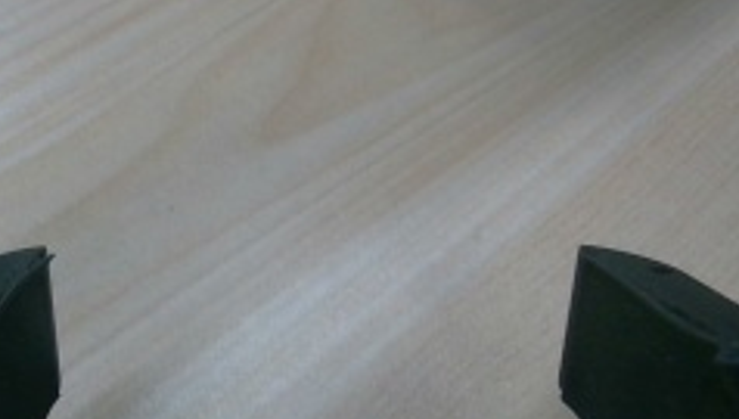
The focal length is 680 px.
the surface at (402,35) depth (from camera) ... 0.18 m.
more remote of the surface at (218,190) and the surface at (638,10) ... The surface at (638,10).
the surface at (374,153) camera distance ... 0.15 m.
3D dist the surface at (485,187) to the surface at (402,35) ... 0.05 m.
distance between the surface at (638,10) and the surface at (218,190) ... 0.13 m.
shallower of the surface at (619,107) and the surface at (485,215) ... The surface at (485,215).
